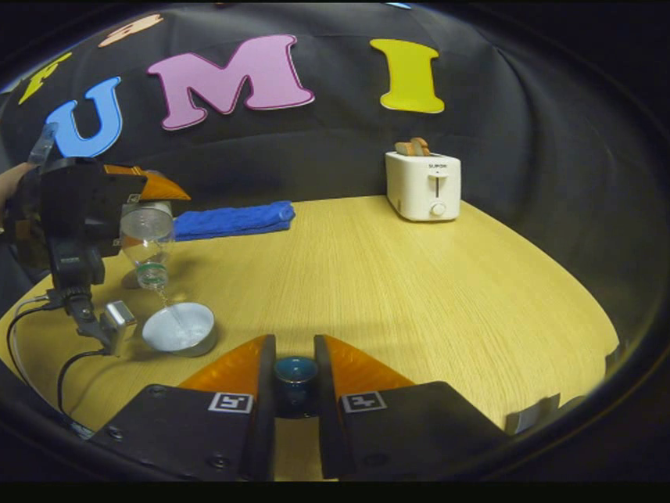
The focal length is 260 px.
| z offset the wooden table at (417, 297) from the teacup lid at (295, 374) | 19.3 cm. |
| z offset the white toaster at (424, 186) from pixel (457, 376) | 27.1 cm. |
| z offset pixel (406, 74) from pixel (220, 378) | 38.0 cm. |
| distance from camera to pixel (463, 214) | 52.9 cm. |
| pixel (220, 378) → the white toaster at (424, 186) length | 47.6 cm. |
| farther object (pixel (310, 395) | pixel (200, 70)) | Pixel (200, 70). |
| lens-to-folded blue towel at (233, 218) distance | 55.4 cm. |
